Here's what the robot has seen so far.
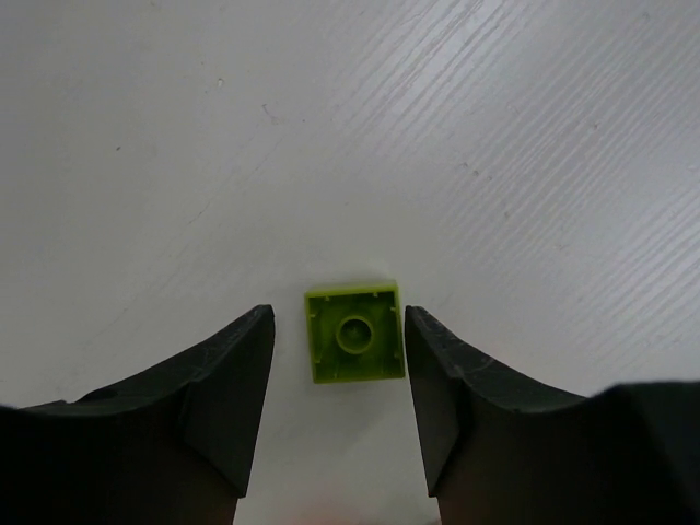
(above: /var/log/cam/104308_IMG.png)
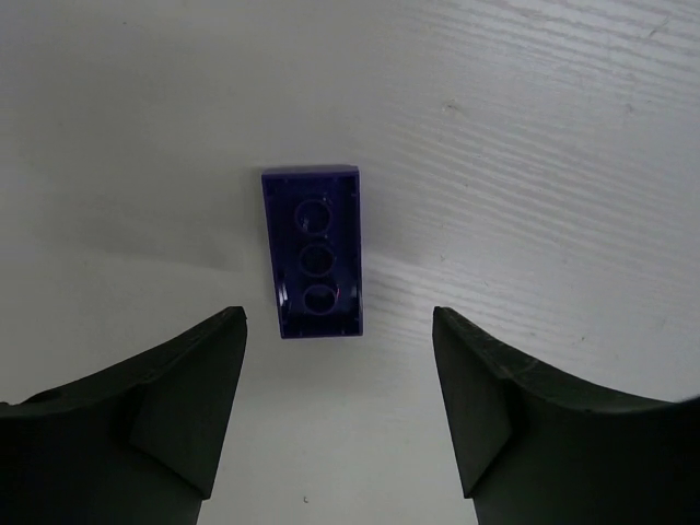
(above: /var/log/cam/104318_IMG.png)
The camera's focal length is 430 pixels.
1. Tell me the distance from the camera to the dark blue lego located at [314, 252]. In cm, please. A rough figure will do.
15
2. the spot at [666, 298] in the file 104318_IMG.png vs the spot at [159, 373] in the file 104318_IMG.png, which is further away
spot at [666, 298] in the file 104318_IMG.png
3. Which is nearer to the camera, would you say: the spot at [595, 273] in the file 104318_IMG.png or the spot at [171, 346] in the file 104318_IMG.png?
spot at [171, 346] in the file 104318_IMG.png
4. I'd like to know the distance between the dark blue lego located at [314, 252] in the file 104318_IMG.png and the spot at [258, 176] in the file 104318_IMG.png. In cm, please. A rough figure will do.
3
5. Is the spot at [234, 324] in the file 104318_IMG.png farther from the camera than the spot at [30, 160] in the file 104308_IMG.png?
no
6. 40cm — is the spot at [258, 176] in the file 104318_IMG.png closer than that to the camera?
yes
